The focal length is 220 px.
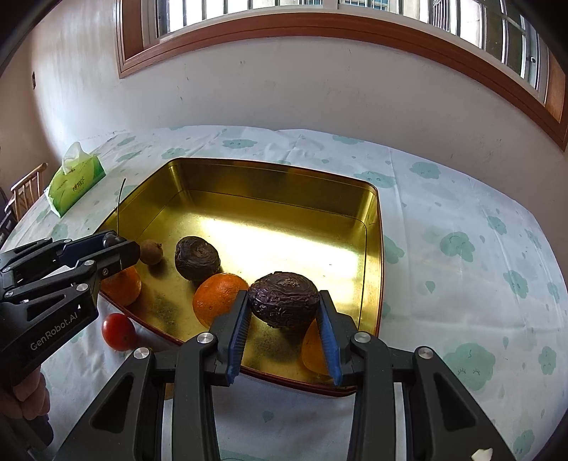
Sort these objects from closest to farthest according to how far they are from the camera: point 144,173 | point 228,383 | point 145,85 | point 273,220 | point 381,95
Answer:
point 228,383 → point 273,220 → point 144,173 → point 381,95 → point 145,85

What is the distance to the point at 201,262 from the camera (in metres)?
0.16

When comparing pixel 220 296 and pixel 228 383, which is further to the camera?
pixel 220 296

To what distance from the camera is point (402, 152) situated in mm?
346

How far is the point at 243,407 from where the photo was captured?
11.0 cm

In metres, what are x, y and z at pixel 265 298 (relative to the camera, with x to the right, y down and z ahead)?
(-0.009, 0.028, 0.105)

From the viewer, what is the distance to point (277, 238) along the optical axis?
0.686ft

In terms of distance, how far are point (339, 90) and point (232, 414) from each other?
1.896 ft

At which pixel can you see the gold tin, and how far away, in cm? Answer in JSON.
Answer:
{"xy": [284, 244], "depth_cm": 20.4}

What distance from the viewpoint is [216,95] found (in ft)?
1.66

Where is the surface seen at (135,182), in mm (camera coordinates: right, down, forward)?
(-246, -97, 295)

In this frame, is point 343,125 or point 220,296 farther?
point 343,125

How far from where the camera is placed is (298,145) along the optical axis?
1.146 feet

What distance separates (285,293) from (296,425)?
9.2 cm

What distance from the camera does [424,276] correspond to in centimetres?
17.6

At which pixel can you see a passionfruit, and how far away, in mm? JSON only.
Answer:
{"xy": [283, 300], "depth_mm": 103}

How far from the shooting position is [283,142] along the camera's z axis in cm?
35.9

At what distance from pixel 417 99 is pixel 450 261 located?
15.85 inches

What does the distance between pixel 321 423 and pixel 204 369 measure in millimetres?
98
